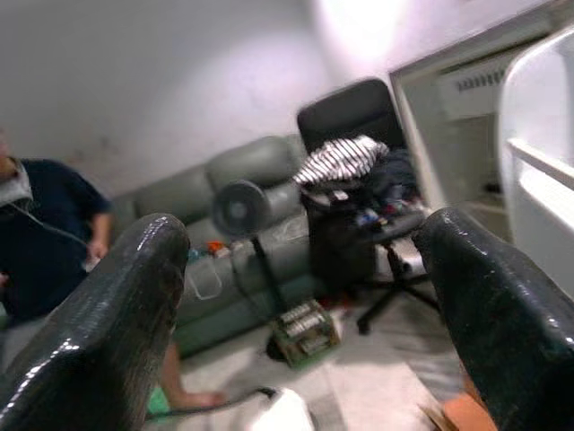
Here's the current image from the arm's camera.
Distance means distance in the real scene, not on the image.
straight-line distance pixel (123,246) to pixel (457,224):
8 cm
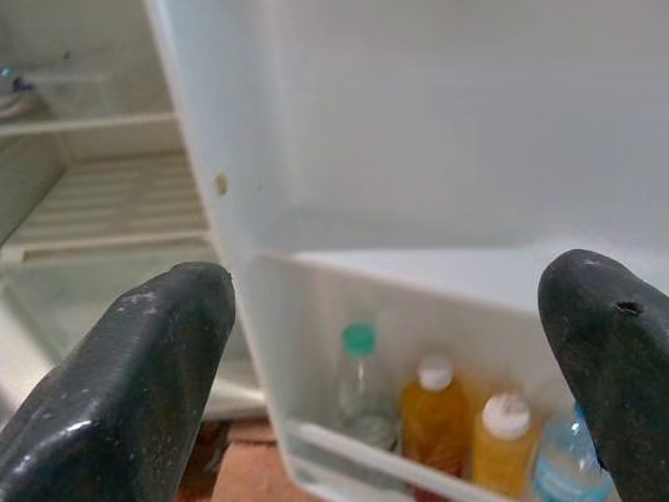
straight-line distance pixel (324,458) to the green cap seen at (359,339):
16 cm
